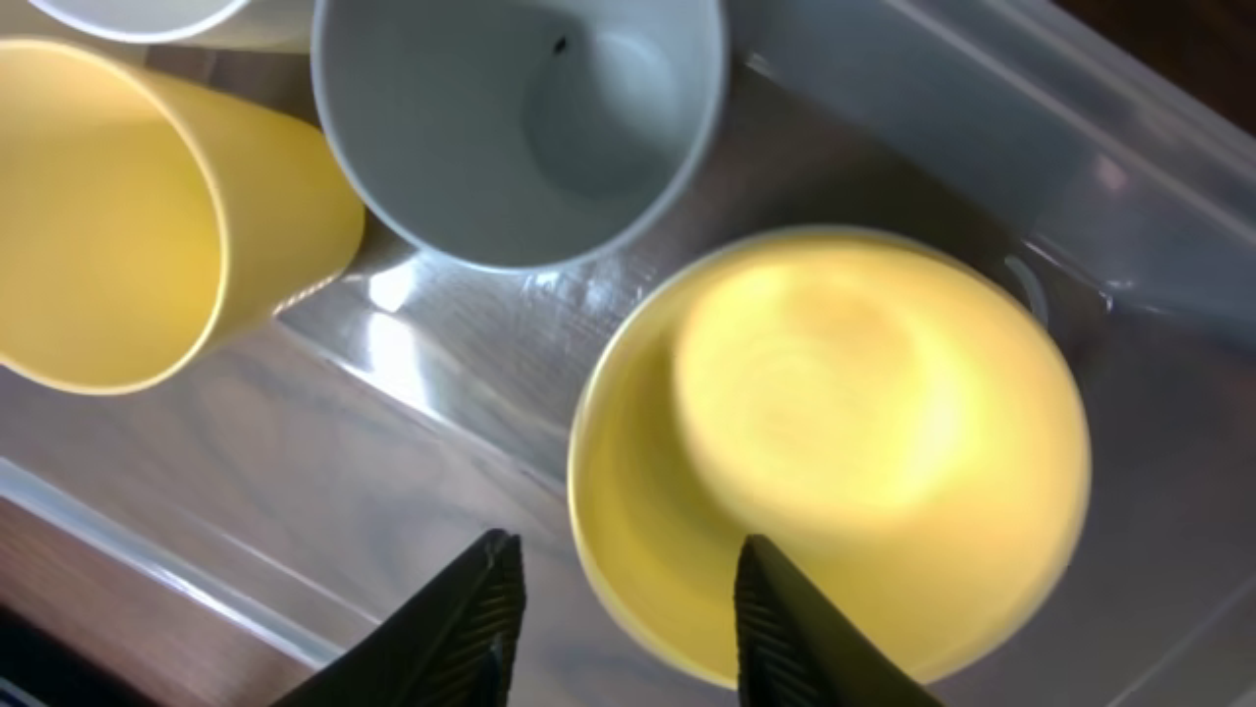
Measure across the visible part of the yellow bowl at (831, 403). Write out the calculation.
True size ≈ 12.4 cm
Edges: (571, 462), (1088, 447)
Apparent size = √((1088 - 571)² + (462 - 447)²) = 517 px
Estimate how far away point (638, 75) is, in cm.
19.3
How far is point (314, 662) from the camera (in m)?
0.281
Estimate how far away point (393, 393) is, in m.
0.237
